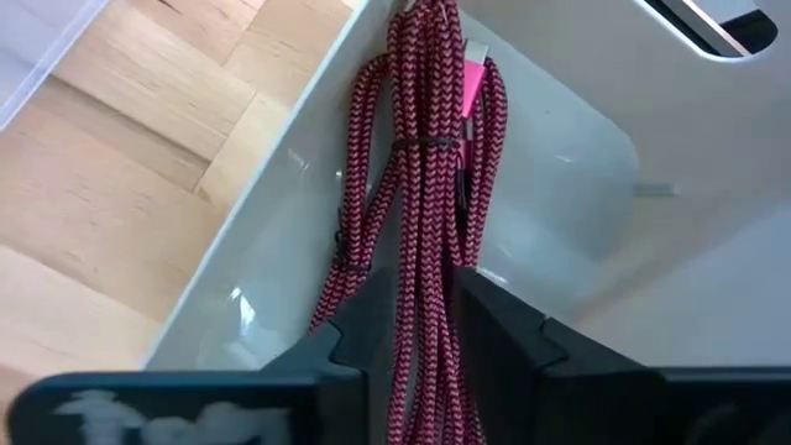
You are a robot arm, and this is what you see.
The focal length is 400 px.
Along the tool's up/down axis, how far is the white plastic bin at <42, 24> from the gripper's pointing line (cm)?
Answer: 7.0 up
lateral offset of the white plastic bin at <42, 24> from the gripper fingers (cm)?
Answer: 12.3 to the left
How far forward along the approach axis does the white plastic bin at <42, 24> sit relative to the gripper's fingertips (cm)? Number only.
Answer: 4.5
